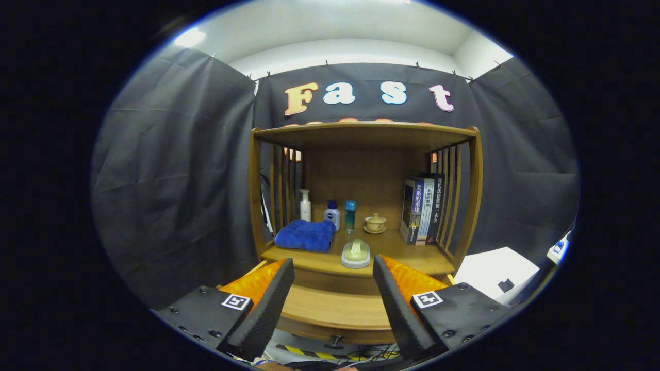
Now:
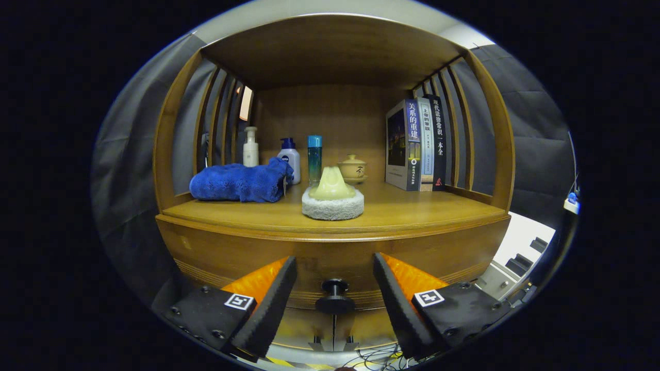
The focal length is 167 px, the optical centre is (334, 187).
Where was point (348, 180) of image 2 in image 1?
[372, 233]
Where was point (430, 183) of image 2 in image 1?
[423, 240]
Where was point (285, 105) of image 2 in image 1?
[329, 168]
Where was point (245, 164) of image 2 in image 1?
[302, 217]
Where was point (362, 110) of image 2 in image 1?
[387, 175]
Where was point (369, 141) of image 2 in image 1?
[391, 200]
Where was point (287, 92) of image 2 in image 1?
[329, 156]
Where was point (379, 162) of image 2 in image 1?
[396, 217]
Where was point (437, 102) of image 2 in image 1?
[441, 180]
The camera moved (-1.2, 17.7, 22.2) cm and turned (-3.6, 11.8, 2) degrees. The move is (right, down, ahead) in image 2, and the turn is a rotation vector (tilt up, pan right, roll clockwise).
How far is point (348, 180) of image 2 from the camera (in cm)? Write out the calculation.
In image 1: (372, 233)
Lens distortion: too large to triangulate
Estimated depth ~ 41.9 cm
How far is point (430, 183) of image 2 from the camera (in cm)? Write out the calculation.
In image 1: (423, 240)
Lens distortion: too large to triangulate
Estimated depth ~ 33.2 cm
